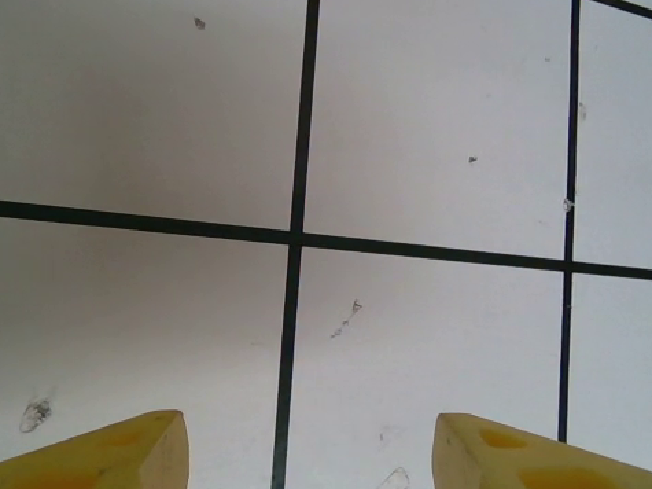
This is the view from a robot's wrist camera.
Compared to point (323, 182), how much farther from the lens is point (571, 2) in m? Format: JSON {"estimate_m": 0.039}
please estimate depth for point (604, 320)
[m] Format: JSON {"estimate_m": 0.195}
How much distance separates the camera from point (54, 433) in m? Format: JSON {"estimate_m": 0.128}
